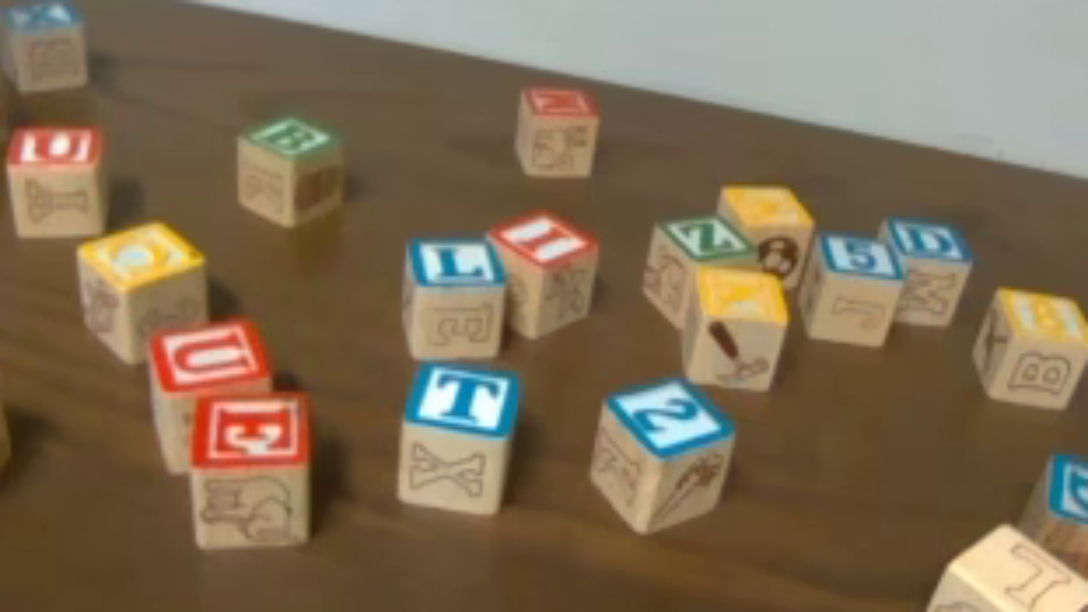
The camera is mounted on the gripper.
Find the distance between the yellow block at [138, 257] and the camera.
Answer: It's roughly 35.6 cm from the lens.
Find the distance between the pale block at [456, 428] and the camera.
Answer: It's roughly 31.0 cm from the lens.
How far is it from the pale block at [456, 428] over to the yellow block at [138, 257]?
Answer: ~12.6 cm
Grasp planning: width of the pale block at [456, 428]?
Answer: About 2.9 cm.
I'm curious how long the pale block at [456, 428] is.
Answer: 4.1 cm or so.
